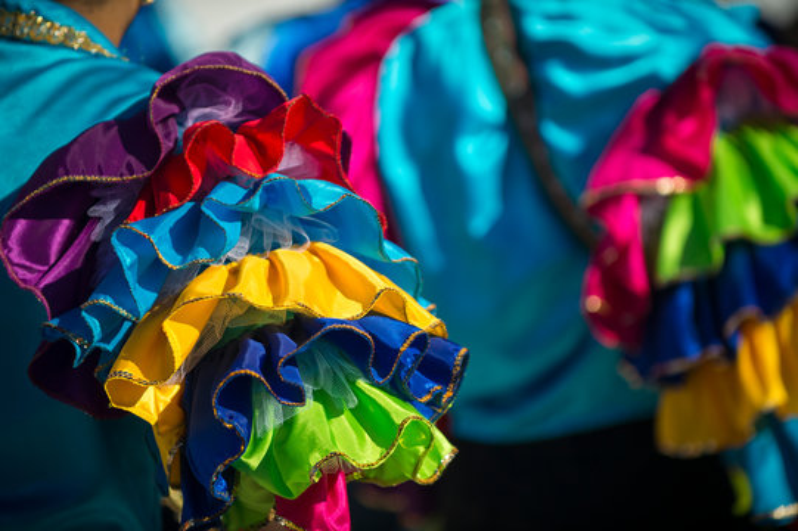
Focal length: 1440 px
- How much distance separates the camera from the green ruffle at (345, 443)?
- It's 1053mm away.
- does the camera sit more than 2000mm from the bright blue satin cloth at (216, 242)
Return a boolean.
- false
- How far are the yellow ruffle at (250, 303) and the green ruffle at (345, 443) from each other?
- Straight line: 124mm.
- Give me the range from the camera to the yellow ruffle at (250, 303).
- Roughly 1039mm.
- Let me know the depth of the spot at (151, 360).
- Maybe 1048mm.
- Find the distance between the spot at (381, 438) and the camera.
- That's 1064mm.
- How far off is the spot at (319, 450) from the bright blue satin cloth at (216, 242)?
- approx 172mm
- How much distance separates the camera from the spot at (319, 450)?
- It's about 1038mm away.
